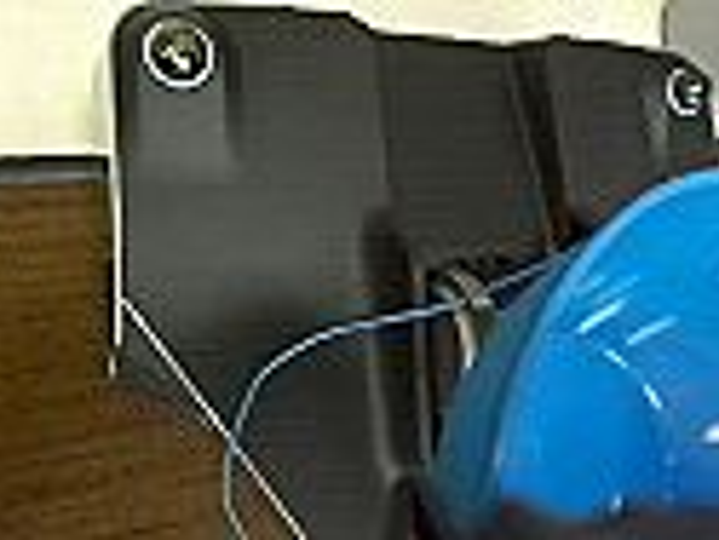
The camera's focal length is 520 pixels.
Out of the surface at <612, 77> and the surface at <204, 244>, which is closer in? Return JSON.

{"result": "surface at <204, 244>"}

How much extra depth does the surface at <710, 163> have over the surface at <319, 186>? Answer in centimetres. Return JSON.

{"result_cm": 16.2}

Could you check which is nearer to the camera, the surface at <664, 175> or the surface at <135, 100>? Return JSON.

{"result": "surface at <135, 100>"}

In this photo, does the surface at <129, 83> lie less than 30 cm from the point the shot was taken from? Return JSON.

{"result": false}

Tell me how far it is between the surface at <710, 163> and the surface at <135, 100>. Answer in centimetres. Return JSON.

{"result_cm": 60.6}

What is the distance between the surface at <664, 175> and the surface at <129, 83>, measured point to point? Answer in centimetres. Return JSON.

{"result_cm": 54.0}

